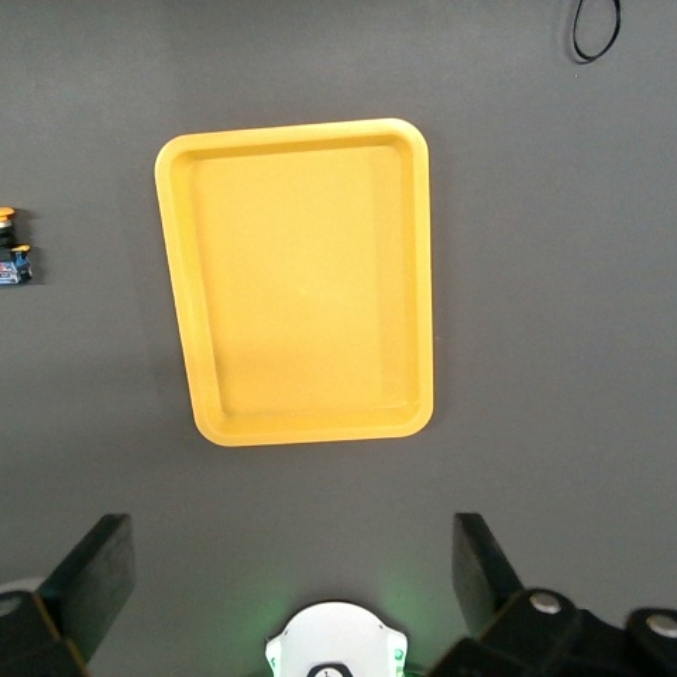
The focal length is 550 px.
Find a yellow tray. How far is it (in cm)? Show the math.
Position in the image: (301, 282)
Edges: (288, 127), (311, 442)
Span in the image = sqrt((311 - 288)^2 + (442 - 127)^2) = 316 px
Real span ≈ 33.6 cm
Distance from the camera = focal length * real span / span in the image = 550 * 33.6 / 316 = 58.5 cm
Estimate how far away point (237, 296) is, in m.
0.596
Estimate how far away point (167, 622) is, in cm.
74.2
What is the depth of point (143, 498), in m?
0.682
